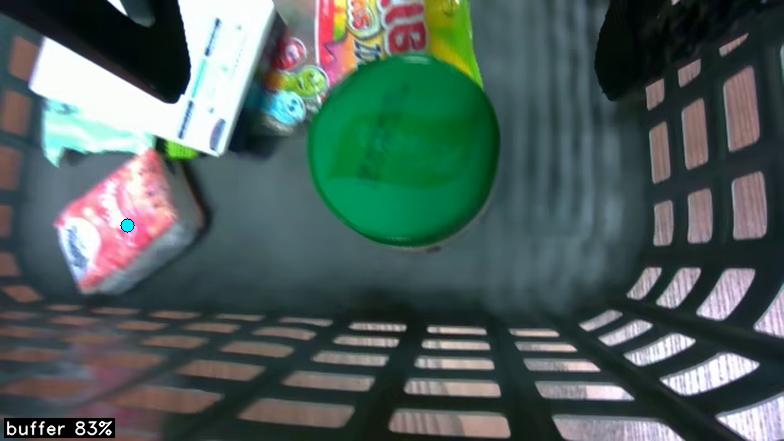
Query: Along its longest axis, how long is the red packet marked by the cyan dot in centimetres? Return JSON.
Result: {"estimate_cm": 8.1}
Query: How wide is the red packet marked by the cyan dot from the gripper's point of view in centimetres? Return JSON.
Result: {"estimate_cm": 5.8}
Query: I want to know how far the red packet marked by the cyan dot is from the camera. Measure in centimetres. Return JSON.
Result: {"estimate_cm": 21.5}
